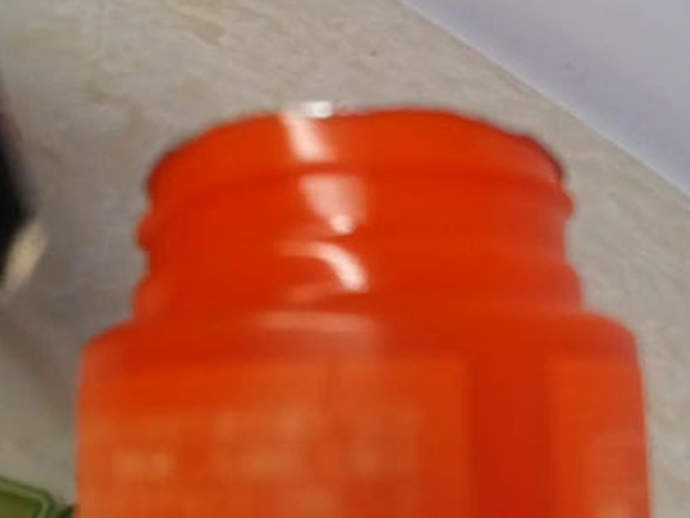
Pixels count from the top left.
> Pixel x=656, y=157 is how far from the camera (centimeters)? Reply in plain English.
The z-distance from the camera to pixel x=656, y=157 is 58.3 cm.
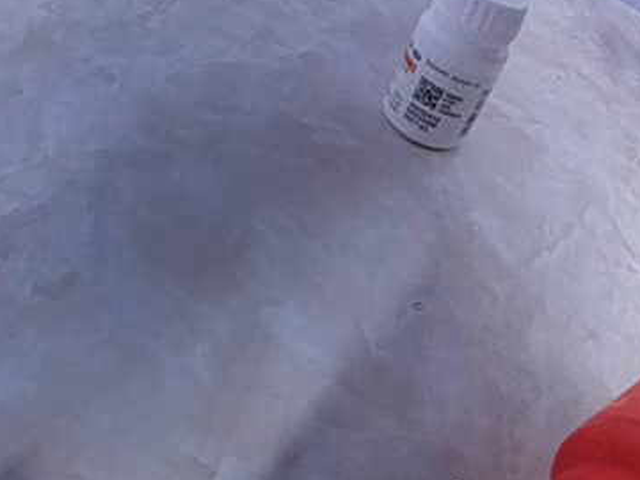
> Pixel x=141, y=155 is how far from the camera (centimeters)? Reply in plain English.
The z-distance from the camera to pixel x=141, y=155 is 17.1 cm.
